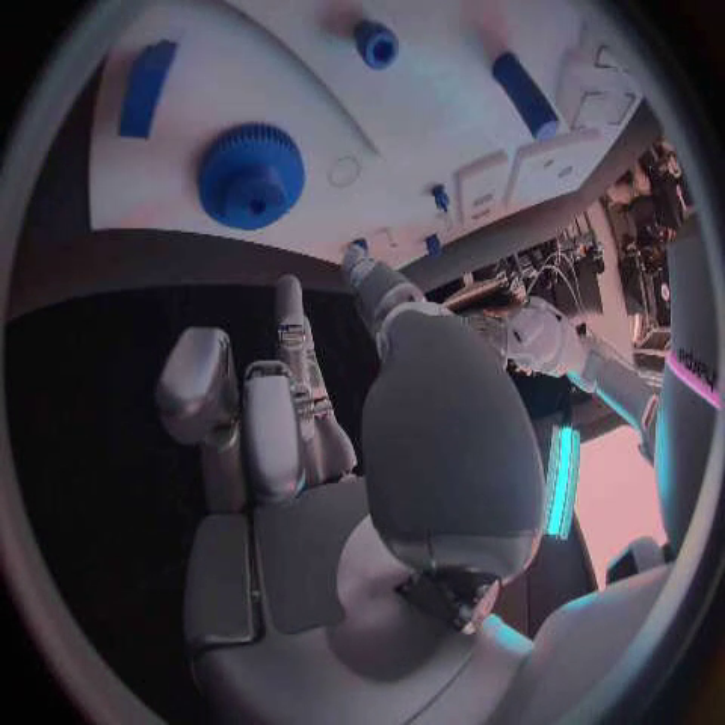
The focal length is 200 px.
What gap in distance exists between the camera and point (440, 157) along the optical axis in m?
0.120

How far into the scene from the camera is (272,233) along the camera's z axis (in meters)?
0.150

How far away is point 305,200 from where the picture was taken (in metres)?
0.131

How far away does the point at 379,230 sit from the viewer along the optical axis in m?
0.210

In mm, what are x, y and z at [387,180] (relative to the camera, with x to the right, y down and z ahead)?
(24, -116, 137)

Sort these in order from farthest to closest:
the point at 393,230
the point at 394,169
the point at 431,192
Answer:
the point at 393,230 → the point at 431,192 → the point at 394,169

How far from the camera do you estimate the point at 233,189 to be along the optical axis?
0.247 ft

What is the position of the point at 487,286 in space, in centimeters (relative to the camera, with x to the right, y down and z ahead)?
(106.8, -50.1, 142.3)

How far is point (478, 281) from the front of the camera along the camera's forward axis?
149.2 cm

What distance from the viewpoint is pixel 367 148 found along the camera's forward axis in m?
0.103

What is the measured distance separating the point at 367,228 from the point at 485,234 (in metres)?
0.258

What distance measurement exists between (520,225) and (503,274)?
4.706 ft

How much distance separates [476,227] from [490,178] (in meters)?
0.135

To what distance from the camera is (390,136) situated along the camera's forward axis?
0.311 ft

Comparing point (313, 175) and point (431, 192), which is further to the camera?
point (431, 192)

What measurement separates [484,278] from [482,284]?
9.1cm

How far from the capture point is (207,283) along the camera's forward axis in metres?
0.178

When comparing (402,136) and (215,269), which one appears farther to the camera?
(215,269)

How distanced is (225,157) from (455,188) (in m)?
0.197

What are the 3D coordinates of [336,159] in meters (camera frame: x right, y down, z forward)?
(-0.013, -0.104, 0.104)

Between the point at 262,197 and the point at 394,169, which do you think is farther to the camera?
the point at 394,169

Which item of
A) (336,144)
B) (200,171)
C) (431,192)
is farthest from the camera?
(431,192)

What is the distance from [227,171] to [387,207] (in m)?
0.145
